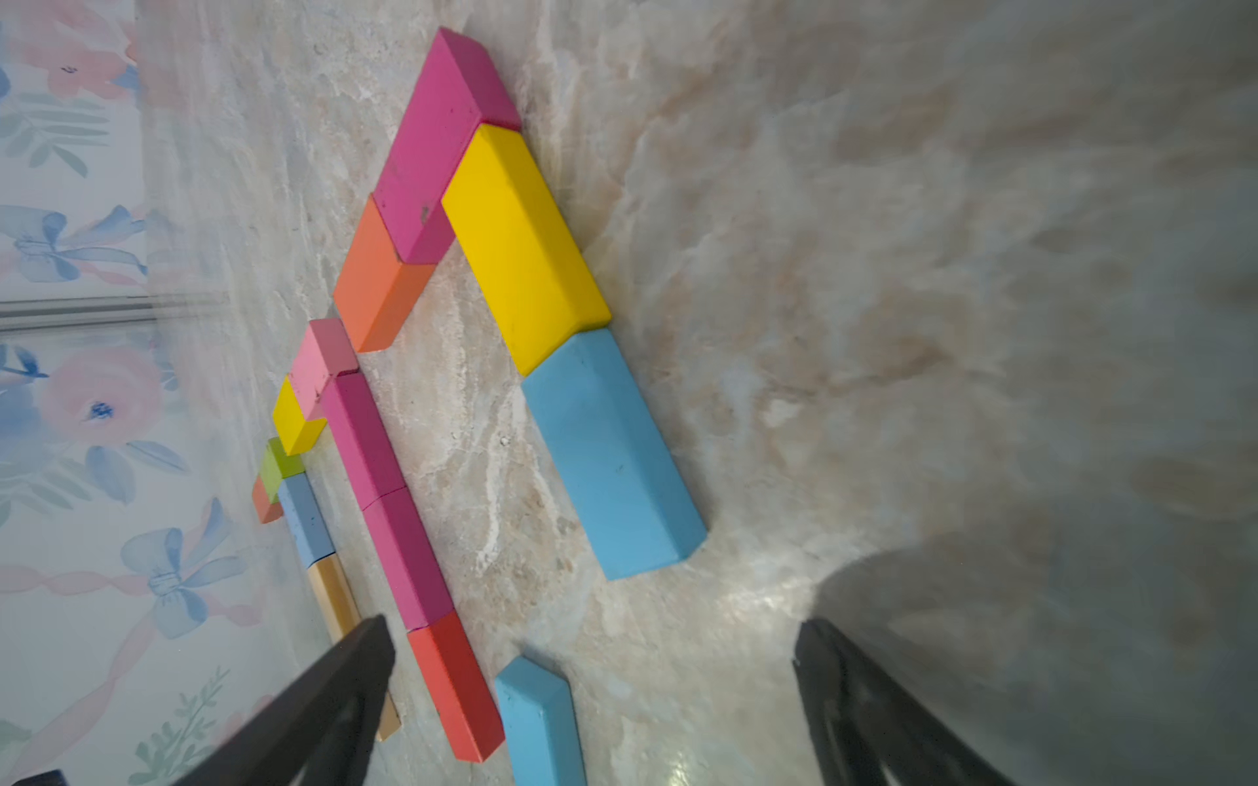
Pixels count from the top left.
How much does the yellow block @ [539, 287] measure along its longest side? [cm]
5.9
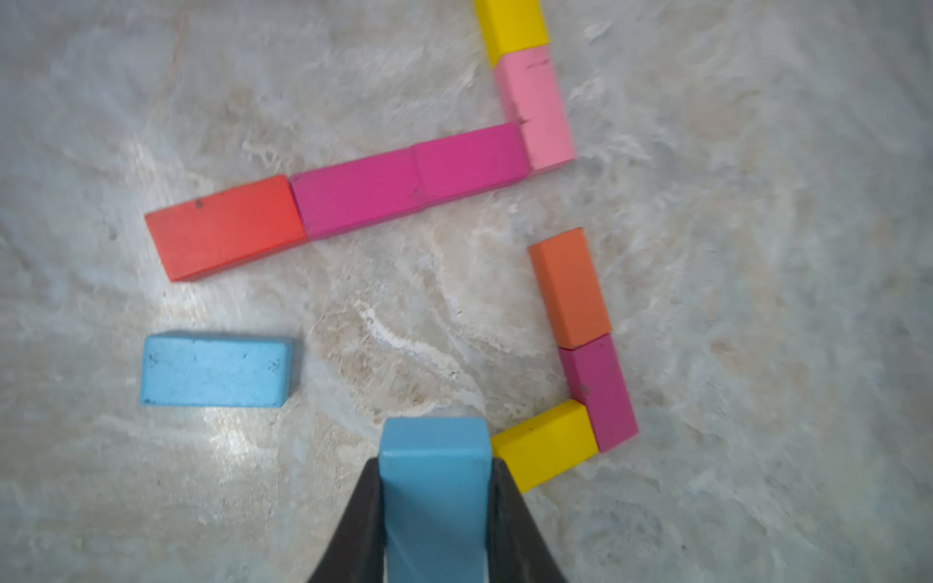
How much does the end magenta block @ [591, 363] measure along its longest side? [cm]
6.1
